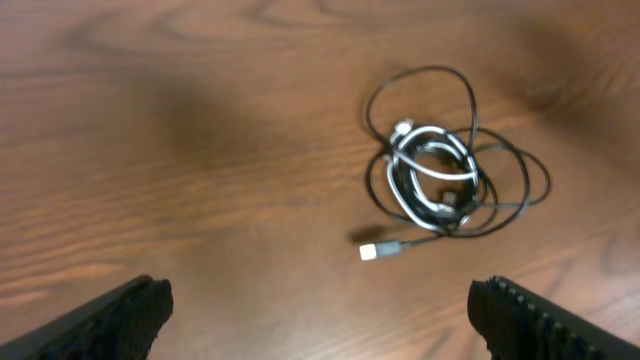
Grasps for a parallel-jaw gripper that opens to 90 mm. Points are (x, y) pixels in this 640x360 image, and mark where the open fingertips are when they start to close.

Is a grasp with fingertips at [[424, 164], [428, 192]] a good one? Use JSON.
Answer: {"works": true}

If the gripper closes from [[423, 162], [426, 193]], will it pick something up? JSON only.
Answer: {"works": true}

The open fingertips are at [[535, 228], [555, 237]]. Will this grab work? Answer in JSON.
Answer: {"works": false, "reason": "misses"}

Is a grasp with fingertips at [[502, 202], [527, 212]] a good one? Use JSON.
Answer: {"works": true}

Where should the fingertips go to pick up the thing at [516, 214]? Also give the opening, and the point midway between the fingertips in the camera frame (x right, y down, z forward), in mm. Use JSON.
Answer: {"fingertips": [[512, 185], [531, 193]], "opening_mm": 30, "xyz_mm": [257, 12, 416]}

